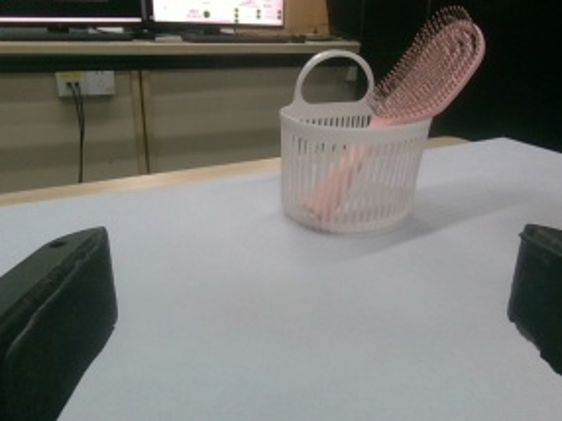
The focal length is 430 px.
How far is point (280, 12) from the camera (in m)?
1.867
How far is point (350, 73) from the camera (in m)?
1.722
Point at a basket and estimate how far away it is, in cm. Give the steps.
Pixel: (348, 160)
Opposite edges: (281, 141), (423, 141)
Apparent size = 423 - 281 = 142 px
Physical size ≈ 11.6 cm
Distance from the camera = focal length * physical size / apparent size = 430 * 11.6 / 142 = 35.1 cm
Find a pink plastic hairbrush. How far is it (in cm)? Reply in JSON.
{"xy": [423, 83], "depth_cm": 36.5}
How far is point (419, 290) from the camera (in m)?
0.294
